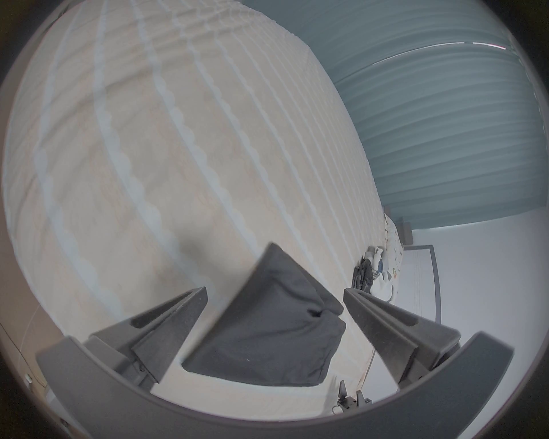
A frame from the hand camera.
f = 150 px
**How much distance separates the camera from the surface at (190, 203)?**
The camera is 5.5in from the surface at (190, 203).

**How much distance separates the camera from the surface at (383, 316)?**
The camera is 2.0in from the surface at (383, 316).

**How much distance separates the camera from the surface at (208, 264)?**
The camera is 5.7in from the surface at (208, 264).

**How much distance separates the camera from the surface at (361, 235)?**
The camera is 20.8in from the surface at (361, 235).

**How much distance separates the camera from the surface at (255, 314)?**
The camera is 6.2in from the surface at (255, 314).

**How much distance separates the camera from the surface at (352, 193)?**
The camera is 20.2in from the surface at (352, 193).

